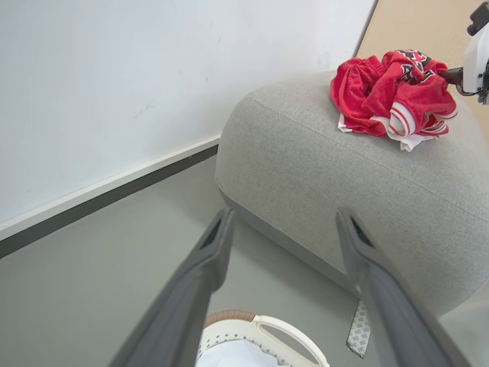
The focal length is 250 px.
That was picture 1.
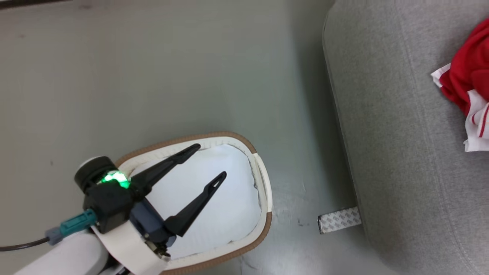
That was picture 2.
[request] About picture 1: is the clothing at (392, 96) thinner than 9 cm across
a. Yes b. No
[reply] b
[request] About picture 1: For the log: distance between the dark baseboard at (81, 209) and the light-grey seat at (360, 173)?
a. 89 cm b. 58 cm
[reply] b
